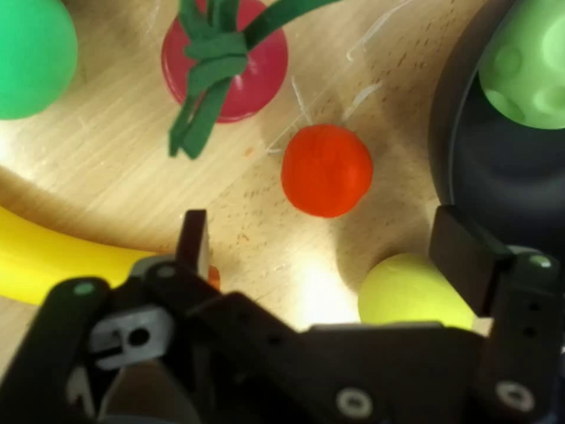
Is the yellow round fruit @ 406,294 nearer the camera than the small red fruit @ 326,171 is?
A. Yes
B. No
B
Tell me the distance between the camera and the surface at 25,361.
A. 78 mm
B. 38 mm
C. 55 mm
A
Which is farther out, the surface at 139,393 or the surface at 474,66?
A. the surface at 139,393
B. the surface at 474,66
A
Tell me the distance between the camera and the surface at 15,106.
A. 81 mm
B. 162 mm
B
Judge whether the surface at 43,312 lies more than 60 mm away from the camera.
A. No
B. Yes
B
